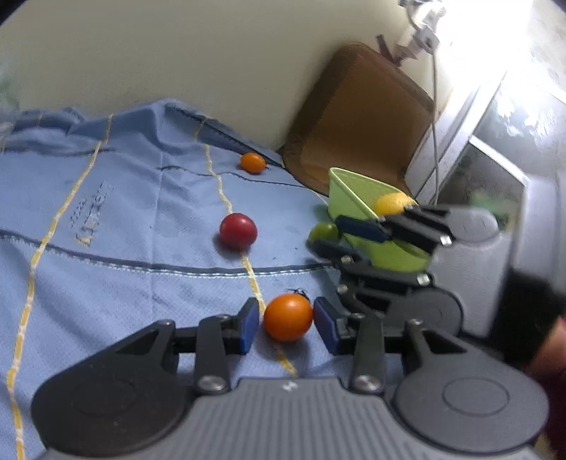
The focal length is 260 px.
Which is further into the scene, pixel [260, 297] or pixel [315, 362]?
pixel [260, 297]
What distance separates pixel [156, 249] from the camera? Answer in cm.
roughly 17 centimeters
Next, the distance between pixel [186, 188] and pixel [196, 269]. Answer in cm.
roughly 11 centimeters
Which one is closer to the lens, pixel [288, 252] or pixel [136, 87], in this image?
pixel [288, 252]
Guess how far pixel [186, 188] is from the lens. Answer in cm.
roughly 24 centimeters
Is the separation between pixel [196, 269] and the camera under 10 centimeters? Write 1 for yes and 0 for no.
0
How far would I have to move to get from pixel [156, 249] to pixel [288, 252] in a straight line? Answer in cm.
roughly 11 centimeters
